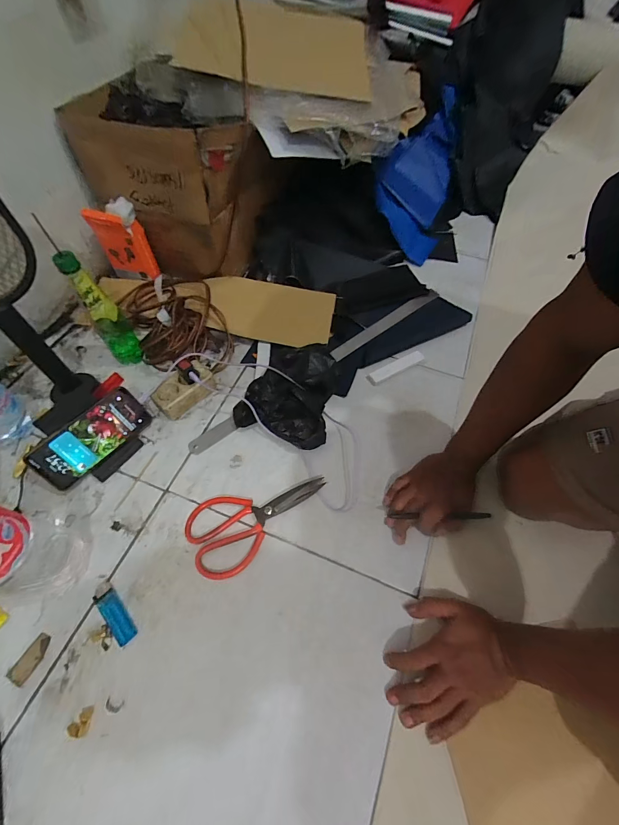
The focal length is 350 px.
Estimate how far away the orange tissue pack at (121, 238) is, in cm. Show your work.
Opposite edges: (112, 201), (149, 280)
Physical size ≈ 18.9 cm
Size in the image = sqrt((149 - 112)^2 + (280 - 201)^2) = 87 px
Depth = focal length * physical size / size in the image = 350 * 18.9 / 87 = 76.0 cm
